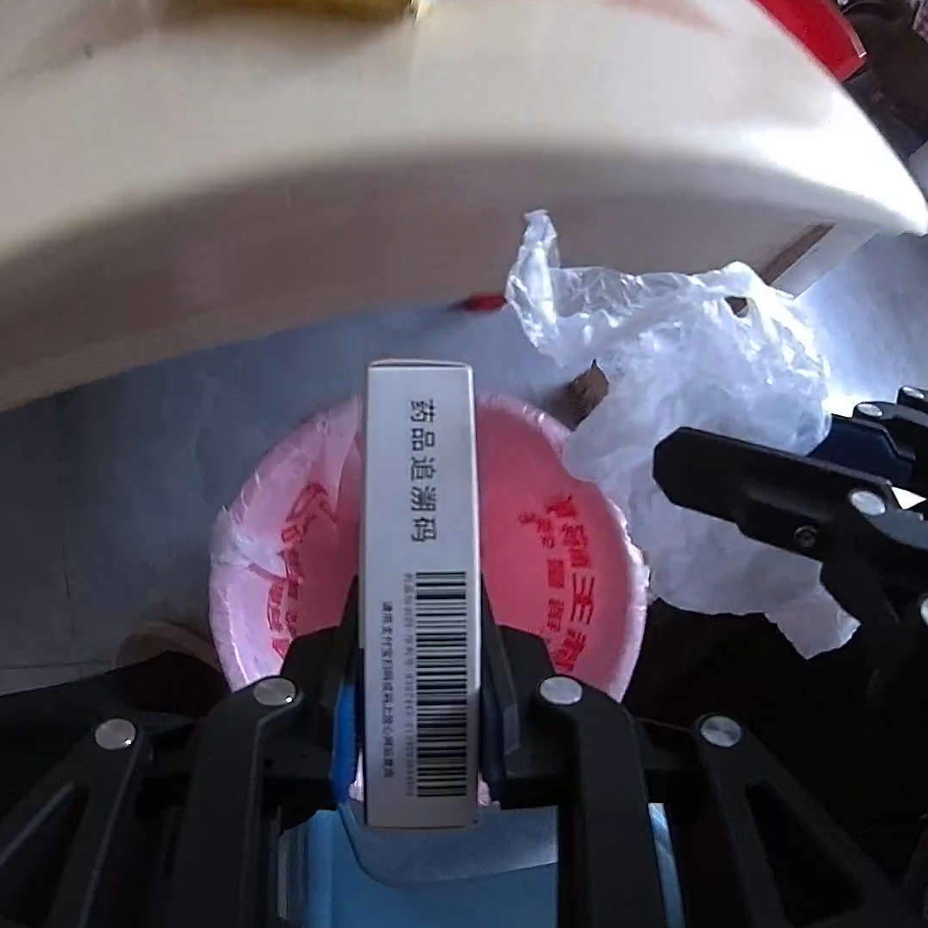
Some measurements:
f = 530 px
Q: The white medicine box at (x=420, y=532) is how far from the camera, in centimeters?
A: Roughly 8.7 centimeters from the viewpoint.
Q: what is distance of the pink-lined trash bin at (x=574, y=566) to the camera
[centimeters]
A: Somewhere near 36.5 centimeters.
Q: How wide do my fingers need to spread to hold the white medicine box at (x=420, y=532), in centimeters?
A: 2.0 centimeters or so.
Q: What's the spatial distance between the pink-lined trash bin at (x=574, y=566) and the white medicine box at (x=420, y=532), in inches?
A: I get 12.0 inches.
